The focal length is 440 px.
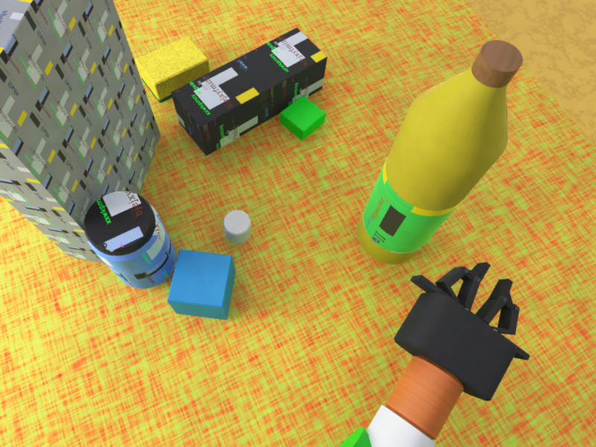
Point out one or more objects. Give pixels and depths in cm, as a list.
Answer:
- box (249, 90): 59.5 cm
- sponge (172, 67): 63.7 cm
- block (202, 284): 48.5 cm

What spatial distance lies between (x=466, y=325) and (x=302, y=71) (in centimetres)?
39.9

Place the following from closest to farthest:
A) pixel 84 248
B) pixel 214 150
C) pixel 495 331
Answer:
pixel 495 331 → pixel 84 248 → pixel 214 150

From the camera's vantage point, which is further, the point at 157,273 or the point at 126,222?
the point at 157,273

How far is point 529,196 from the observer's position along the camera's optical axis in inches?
24.94

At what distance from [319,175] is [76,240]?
31.8 cm

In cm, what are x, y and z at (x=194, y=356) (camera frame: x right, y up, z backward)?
(-11.9, -15.3, -51.1)

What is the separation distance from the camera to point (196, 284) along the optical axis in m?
0.485

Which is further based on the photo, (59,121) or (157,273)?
(157,273)

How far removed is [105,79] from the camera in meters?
0.447

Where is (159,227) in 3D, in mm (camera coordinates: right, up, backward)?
(-145, -4, -465)

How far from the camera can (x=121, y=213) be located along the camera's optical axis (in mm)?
448

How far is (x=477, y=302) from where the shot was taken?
56.1 centimetres

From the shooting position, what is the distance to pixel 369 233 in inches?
21.37

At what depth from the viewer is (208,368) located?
50.6 cm

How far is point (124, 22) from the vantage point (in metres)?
0.723

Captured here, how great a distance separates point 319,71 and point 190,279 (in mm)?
359

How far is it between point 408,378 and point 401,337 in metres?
0.037
